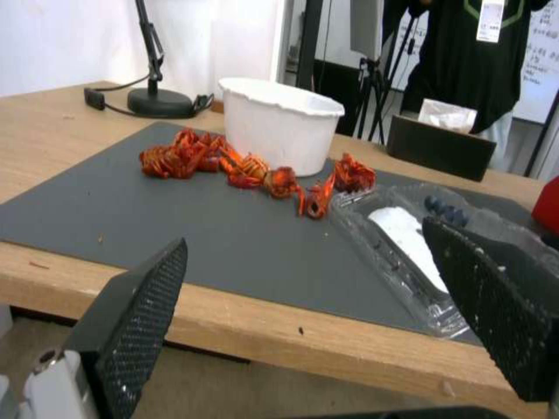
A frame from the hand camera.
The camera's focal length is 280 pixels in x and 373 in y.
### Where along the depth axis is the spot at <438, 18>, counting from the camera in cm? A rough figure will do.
around 107cm

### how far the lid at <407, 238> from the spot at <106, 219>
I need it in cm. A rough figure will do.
around 33cm

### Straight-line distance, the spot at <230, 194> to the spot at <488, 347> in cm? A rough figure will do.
around 34cm

